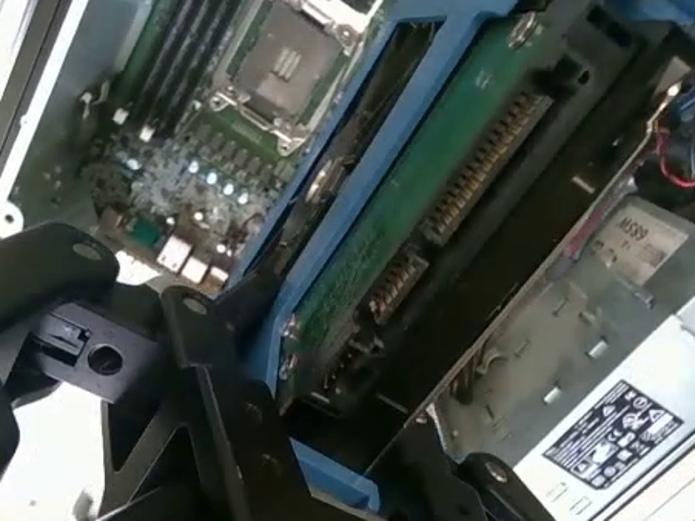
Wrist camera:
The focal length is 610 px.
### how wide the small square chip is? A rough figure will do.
2 inches

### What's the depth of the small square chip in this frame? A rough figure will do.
16 inches

